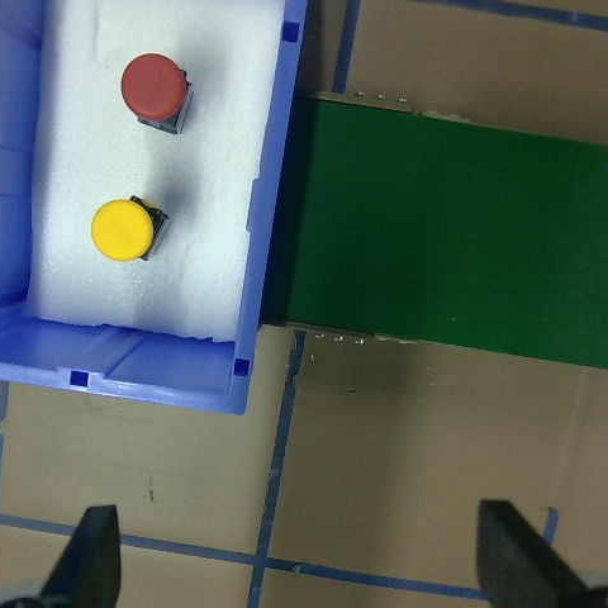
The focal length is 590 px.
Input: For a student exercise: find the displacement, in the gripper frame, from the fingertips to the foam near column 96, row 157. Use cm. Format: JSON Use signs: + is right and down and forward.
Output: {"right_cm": -12.3, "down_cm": -13.7, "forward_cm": 28.5}
